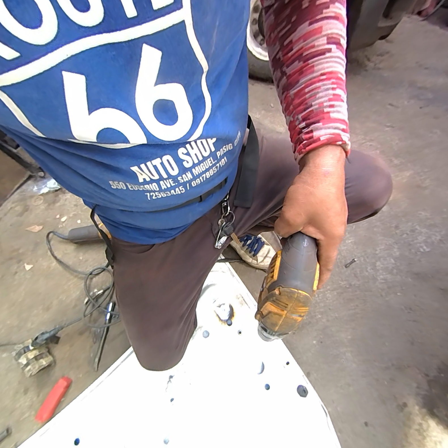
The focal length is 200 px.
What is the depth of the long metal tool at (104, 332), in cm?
55.8
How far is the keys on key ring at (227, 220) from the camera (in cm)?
38.7
